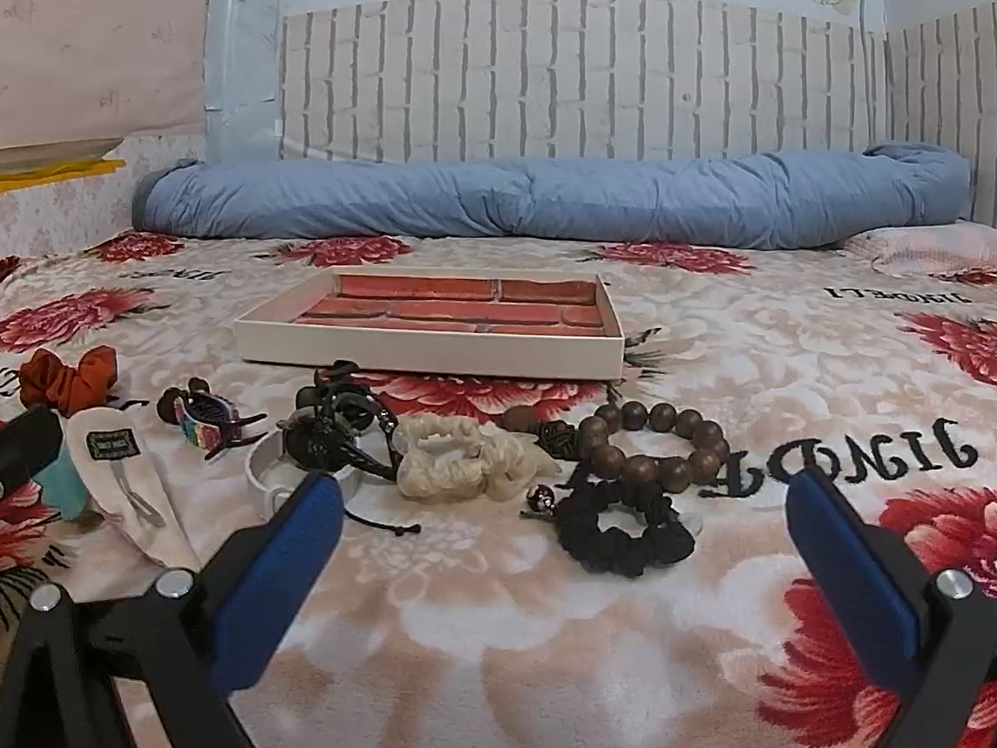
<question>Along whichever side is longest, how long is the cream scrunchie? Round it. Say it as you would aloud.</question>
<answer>eight centimetres</answer>
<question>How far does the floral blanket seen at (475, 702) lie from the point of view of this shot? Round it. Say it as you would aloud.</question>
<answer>fourteen centimetres</answer>
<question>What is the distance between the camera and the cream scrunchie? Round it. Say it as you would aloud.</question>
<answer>twenty-seven centimetres</answer>
